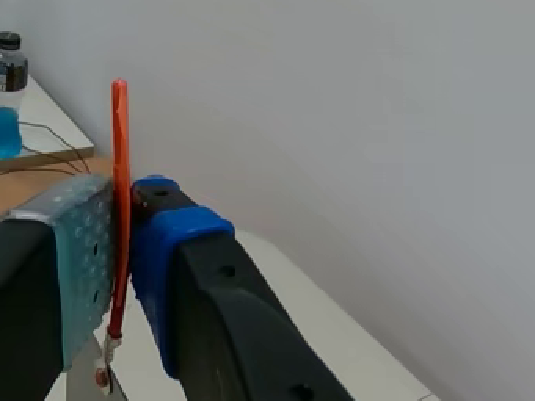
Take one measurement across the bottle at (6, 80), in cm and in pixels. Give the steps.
True span ≈ 21.8 cm
Opposite edges: (3, 157), (8, 34)
Span in the image = sqrt((8 - 3)^2 + (157 - 34)^2) = 123 px
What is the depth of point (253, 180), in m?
0.88
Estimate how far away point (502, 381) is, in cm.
62.8
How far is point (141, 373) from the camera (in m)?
0.51
